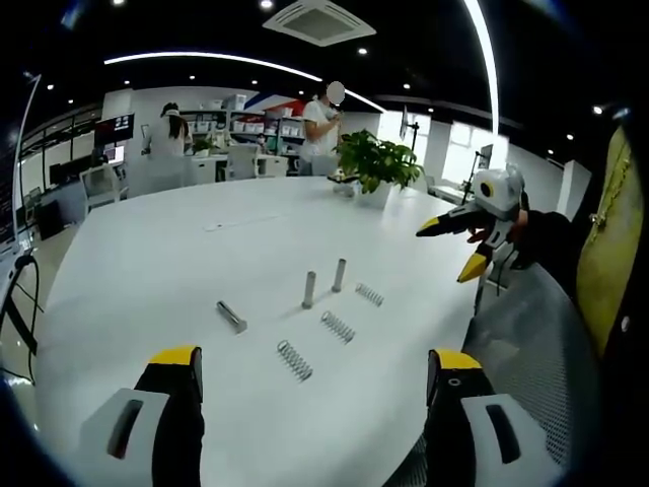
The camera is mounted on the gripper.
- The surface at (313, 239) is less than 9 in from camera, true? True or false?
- false
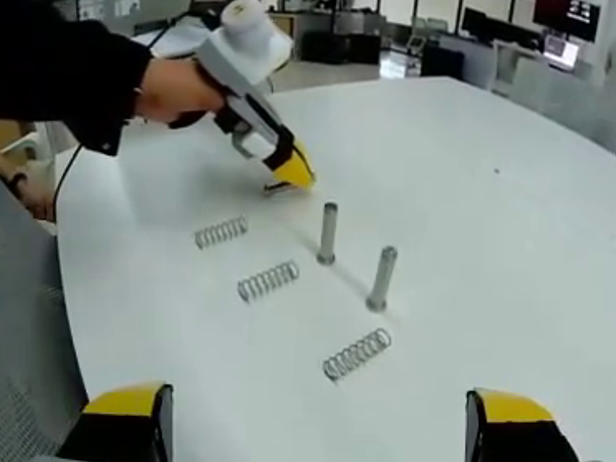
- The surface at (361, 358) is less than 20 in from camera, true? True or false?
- true
